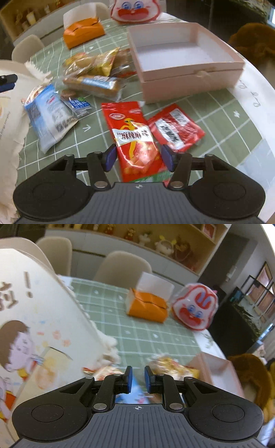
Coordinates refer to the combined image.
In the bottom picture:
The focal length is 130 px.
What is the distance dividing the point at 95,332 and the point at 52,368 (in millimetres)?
122

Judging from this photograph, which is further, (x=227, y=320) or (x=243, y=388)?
(x=227, y=320)

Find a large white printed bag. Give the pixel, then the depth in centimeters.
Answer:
[43,320], 13.2 centimeters

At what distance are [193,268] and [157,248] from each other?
48.6cm

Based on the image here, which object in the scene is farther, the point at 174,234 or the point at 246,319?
the point at 246,319

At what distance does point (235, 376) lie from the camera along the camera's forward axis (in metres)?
0.382

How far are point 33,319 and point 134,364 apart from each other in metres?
0.251

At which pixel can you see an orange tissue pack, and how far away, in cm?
(147, 306), 43.3 cm

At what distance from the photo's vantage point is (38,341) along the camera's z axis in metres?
0.126

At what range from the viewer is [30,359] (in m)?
0.113

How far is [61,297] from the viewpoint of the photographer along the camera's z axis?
0.529 feet

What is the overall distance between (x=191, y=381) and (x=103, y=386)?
0.063m

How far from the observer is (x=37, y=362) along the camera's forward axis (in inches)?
4.84

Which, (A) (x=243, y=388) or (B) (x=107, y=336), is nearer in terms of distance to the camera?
(B) (x=107, y=336)

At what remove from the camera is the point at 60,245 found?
2.273 feet

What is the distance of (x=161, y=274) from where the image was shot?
3.946ft

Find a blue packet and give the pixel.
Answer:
(132, 394)

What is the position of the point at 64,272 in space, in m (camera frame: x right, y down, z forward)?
(-0.605, -0.546, 0.838)

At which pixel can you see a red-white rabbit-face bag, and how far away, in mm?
[194, 308], 513 mm

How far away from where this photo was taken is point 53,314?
14.9 cm

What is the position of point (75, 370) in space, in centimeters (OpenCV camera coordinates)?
(-10.6, 5.5, 19.4)
